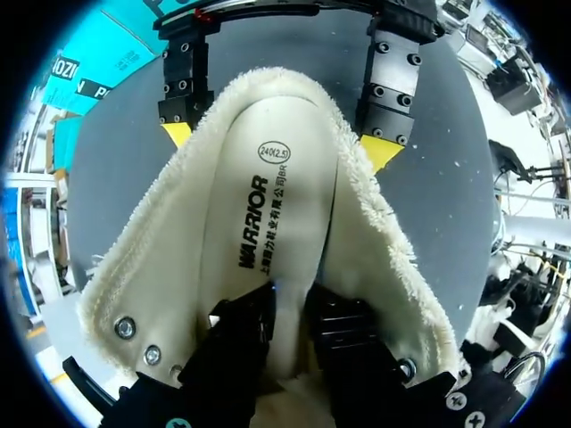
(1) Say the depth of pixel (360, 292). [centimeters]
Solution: 7.6 centimeters
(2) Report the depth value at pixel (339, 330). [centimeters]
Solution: 6.3 centimeters
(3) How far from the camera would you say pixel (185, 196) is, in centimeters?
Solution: 7.0 centimeters
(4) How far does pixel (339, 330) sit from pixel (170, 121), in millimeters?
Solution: 121 millimeters
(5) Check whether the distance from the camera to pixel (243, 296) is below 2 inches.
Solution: No
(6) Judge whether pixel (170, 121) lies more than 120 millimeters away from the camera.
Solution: No
